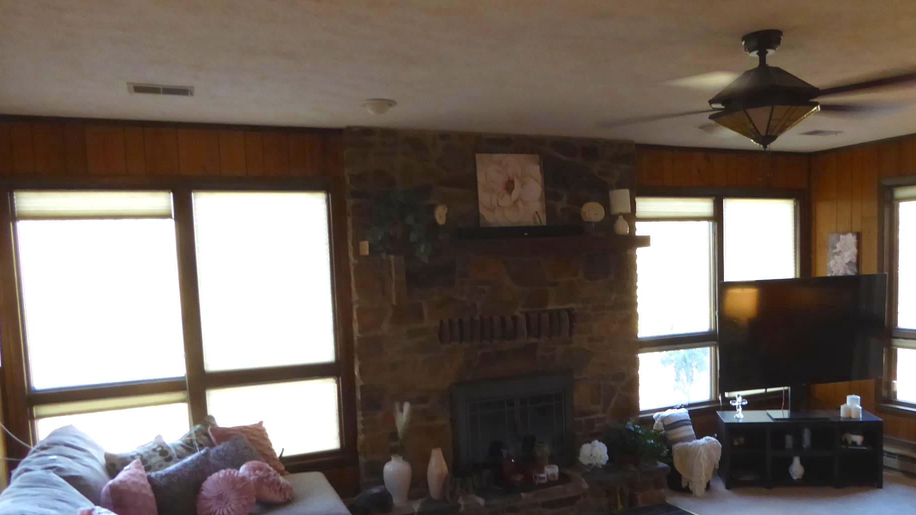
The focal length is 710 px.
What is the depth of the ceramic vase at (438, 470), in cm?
426.1
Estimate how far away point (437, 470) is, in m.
4.197
